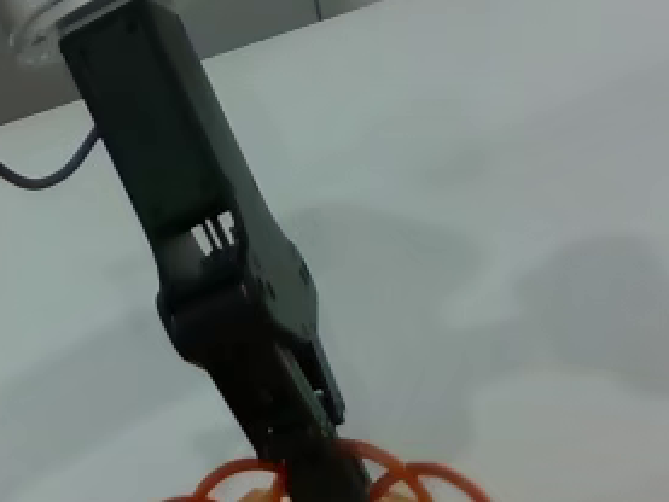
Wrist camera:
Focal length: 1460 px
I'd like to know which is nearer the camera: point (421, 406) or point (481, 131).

Point (421, 406).

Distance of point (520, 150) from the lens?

0.650 meters.

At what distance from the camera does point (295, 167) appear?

0.670 meters.

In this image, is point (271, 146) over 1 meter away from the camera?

No.

